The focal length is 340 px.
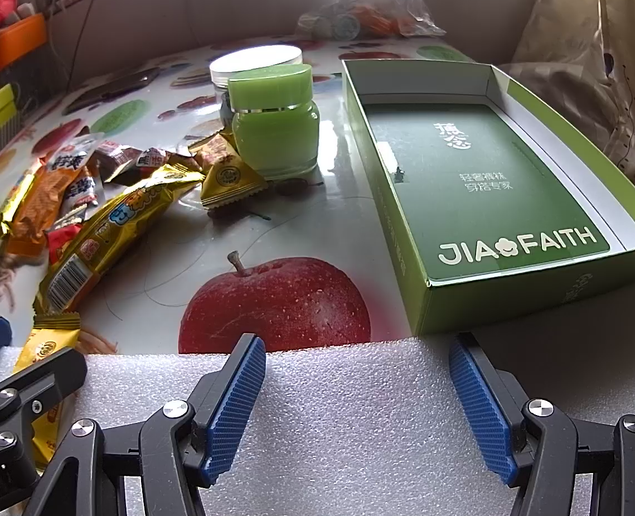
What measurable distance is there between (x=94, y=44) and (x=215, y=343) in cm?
74.9

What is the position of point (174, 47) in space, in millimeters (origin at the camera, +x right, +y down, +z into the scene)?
(-302, -420, 560)

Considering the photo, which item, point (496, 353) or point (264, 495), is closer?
point (264, 495)

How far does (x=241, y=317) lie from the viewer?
0.146 metres

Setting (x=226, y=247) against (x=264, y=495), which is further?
(x=226, y=247)

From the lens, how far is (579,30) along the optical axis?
1.424ft

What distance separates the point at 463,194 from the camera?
0.183m

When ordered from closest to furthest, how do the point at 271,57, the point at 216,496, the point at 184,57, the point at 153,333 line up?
the point at 216,496 < the point at 153,333 < the point at 271,57 < the point at 184,57

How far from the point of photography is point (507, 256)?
5.89 inches

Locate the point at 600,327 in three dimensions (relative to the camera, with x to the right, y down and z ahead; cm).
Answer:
(12.6, 3.3, 11.4)

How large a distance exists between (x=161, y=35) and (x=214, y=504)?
74.8 cm

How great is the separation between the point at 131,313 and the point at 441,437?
0.146 metres

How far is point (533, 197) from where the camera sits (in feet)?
0.583

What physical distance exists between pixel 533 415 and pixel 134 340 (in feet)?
0.514

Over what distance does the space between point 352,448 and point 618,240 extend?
189 millimetres

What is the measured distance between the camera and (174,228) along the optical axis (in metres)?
0.187

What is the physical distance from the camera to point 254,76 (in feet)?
0.565

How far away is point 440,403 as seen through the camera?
0.348 ft

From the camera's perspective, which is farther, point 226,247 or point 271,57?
point 271,57

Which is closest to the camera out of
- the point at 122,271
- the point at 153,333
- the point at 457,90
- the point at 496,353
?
the point at 496,353

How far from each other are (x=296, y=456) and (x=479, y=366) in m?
0.064

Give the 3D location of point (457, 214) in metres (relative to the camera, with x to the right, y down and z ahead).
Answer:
(0.075, -0.023, 0.173)

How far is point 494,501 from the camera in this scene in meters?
0.079
